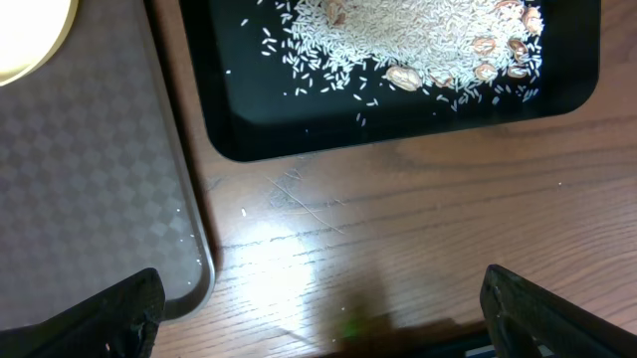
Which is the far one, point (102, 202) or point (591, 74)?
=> I'd go with point (102, 202).
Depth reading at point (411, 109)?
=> That's 259 mm.
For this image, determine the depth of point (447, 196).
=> About 279 mm from the camera.
